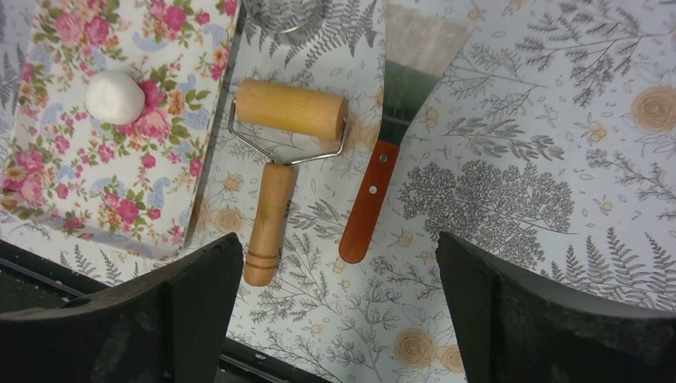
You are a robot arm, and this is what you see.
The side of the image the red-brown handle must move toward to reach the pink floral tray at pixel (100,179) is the left.
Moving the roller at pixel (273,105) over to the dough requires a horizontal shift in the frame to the left.
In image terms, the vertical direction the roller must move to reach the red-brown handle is down.
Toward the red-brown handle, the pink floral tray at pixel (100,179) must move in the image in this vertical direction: down.
